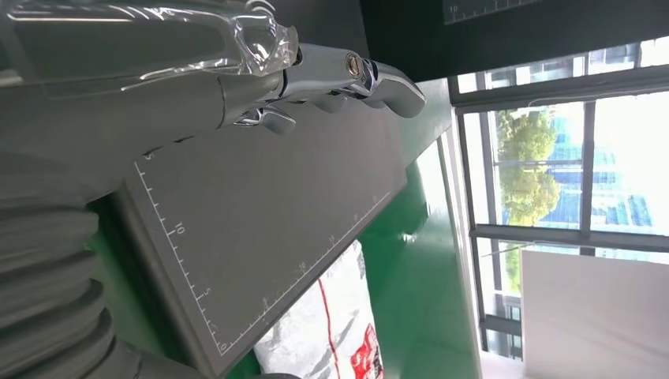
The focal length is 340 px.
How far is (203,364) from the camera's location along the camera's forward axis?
21.8 cm
